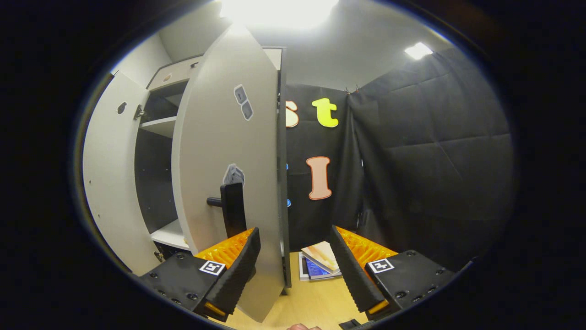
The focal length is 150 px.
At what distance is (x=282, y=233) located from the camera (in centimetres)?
31.4

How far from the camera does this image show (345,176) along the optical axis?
0.95m

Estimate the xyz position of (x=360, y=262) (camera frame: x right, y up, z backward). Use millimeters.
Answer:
(45, -73, -72)

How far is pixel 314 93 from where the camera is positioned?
959 millimetres

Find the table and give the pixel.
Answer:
(311,303)

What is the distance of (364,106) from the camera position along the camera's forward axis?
0.86 meters

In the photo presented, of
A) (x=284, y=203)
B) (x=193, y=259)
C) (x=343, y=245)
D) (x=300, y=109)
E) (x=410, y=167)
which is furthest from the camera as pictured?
(x=300, y=109)

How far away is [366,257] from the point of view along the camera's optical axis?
0.252 ft

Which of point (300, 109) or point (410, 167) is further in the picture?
point (300, 109)

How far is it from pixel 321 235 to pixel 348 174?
1.672ft

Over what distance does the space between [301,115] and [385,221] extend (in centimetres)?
93.4

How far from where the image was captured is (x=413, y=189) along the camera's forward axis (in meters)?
0.53

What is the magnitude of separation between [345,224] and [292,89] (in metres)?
1.16

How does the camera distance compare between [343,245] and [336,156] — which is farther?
[336,156]

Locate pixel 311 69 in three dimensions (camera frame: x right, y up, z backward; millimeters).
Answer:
(161, 990, -1002)

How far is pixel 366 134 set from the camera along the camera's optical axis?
868 mm

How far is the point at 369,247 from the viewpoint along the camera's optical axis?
9.0cm

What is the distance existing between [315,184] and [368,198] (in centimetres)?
39.3
